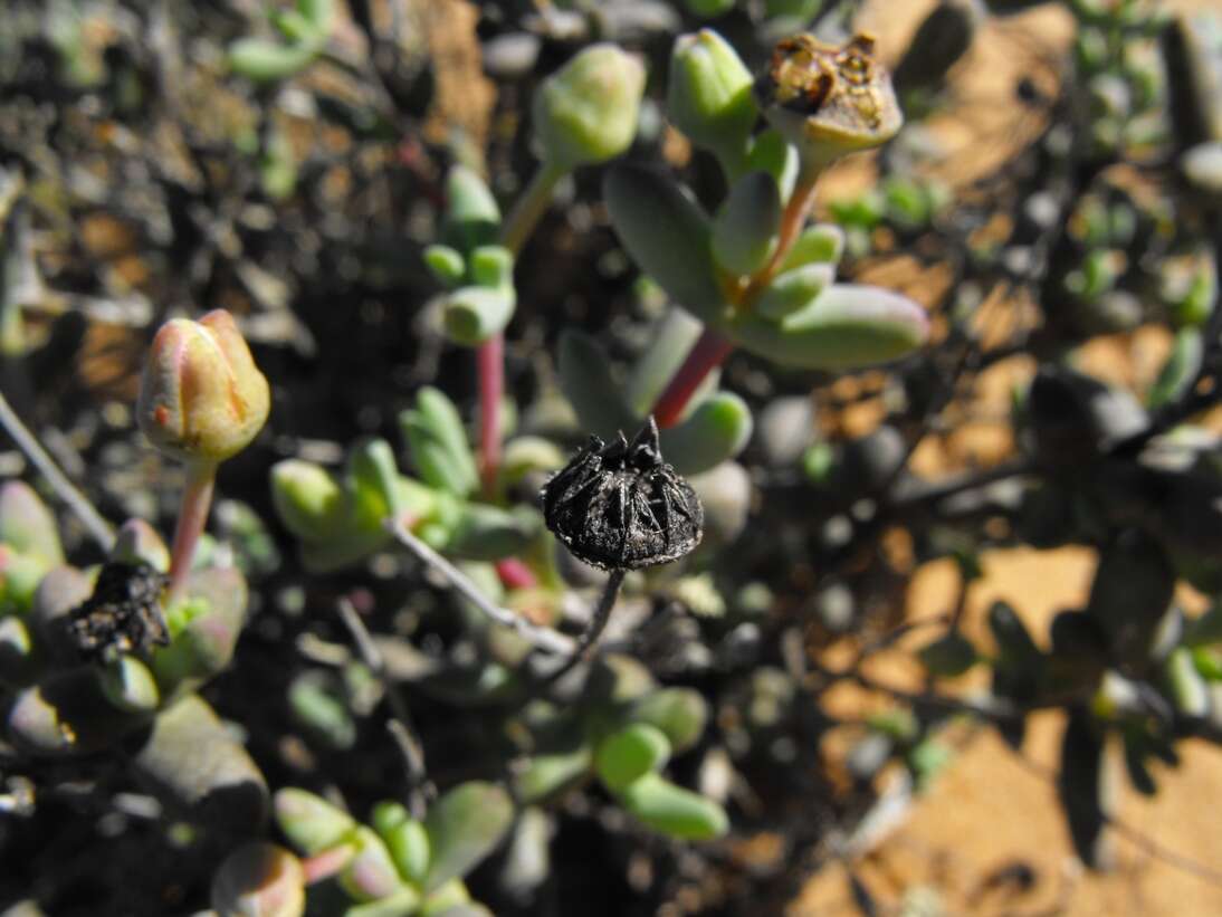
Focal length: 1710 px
As the crow flies, the branch at pixel (477, 596) to the green fleshy leaf at pixel (834, 331) is 0.027 metres.
Comparing the green fleshy leaf at pixel (834, 331) with the dried seed capsule on stem at pixel (621, 515), the nearer to the camera is the dried seed capsule on stem.
The direct distance between the plant stem at pixel (495, 344) and the red stem at pixel (754, 286) works out to 0.021 metres.
From where the picture was taken, the thin woody twig at pixel (398, 713) is about 0.110 metres away.
The distance from the camera to the red stem at pixel (754, 286) is 0.104 metres.
The camera's distance to the branch at pixel (477, 596) comes out to 0.099 metres.
Ranking the spot at pixel (792, 681) and the spot at pixel (813, 328) by depth, the farther comes out as the spot at pixel (792, 681).
